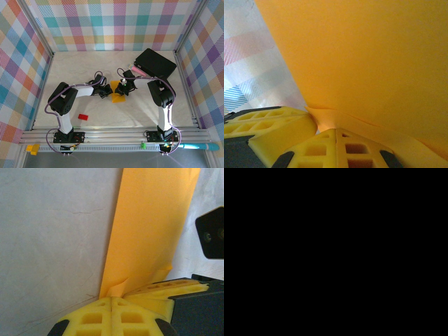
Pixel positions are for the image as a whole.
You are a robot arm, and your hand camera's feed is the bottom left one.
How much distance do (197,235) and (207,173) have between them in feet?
0.239

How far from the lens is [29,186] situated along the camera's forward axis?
1.95 inches

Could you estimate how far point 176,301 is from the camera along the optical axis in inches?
3.24

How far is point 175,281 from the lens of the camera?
4.92 inches

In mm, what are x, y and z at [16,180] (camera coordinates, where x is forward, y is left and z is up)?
(47, 32, 25)

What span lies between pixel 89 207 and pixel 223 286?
101 millimetres

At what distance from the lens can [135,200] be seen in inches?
3.39

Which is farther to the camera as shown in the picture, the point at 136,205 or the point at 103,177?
the point at 136,205

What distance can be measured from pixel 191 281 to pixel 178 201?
0.070 m

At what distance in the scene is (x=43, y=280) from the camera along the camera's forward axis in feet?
0.211

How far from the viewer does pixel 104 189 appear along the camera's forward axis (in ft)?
0.227

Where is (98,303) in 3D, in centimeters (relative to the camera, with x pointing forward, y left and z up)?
(7.9, 0.7, -3.0)

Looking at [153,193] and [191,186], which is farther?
[191,186]

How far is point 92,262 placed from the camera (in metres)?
0.080

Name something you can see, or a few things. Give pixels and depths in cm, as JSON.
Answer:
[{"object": "paper", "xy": [150, 231], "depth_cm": 10.7}]

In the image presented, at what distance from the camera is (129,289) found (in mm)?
113

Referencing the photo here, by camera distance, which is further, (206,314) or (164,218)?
(164,218)

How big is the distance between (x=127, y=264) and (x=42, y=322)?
0.063 meters
